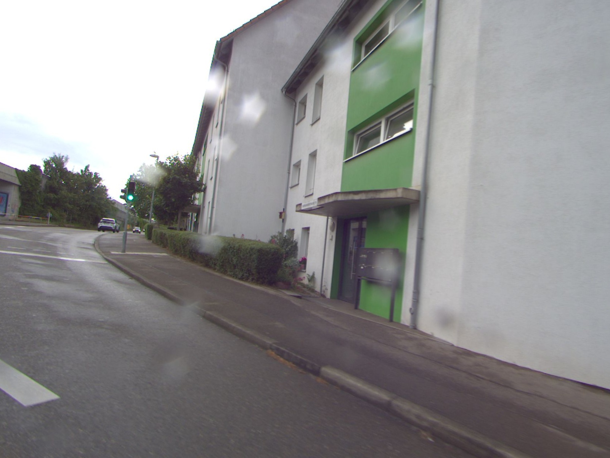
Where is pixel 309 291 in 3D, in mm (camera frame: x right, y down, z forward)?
(162, 1966, 12272)

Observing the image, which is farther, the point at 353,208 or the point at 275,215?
the point at 275,215

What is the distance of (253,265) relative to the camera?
10.8m

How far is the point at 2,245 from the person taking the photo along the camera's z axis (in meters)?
13.9

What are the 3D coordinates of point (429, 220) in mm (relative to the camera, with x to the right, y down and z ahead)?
(2444, -167, 7235)

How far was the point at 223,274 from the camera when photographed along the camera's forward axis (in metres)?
12.5

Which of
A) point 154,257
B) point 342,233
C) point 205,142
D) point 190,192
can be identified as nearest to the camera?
point 342,233

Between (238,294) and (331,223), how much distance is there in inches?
163

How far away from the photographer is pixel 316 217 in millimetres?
13185

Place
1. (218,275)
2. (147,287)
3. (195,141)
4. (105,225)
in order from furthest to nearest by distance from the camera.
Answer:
(105,225), (195,141), (218,275), (147,287)

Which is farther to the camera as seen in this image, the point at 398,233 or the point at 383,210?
the point at 383,210

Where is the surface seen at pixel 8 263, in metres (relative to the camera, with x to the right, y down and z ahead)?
(-7.47, 0.84, 9.86)

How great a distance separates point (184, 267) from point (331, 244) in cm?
558

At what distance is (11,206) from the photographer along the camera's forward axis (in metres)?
48.6

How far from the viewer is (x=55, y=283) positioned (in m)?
8.11

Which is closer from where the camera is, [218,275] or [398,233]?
[398,233]

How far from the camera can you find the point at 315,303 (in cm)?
984

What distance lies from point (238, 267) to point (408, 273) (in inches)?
222

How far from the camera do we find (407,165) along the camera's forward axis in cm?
814

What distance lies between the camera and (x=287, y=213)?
16.6 meters

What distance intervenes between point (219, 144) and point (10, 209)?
44.1 metres

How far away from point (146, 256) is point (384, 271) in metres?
12.2

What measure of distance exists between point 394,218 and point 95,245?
1727 cm
